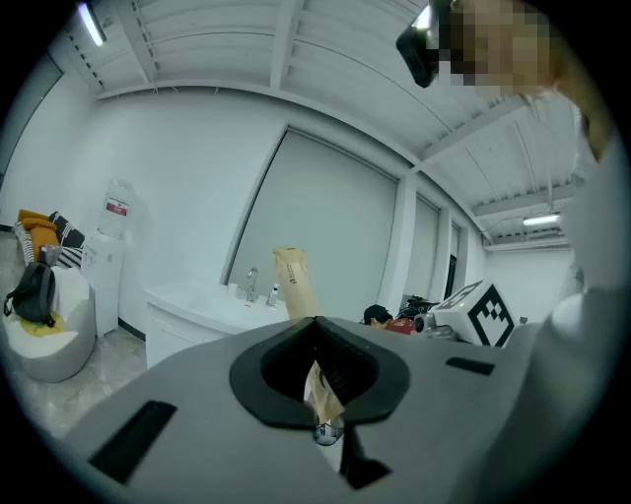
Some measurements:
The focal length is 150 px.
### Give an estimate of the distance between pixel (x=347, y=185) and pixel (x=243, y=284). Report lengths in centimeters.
138.5 centimeters

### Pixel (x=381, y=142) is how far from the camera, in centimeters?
146.9 centimeters

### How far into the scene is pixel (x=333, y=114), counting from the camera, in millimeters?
1176 millimeters

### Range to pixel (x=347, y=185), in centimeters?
147.1 centimeters

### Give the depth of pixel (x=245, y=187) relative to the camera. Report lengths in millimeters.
1057 millimeters

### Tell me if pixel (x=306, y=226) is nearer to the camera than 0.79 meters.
No

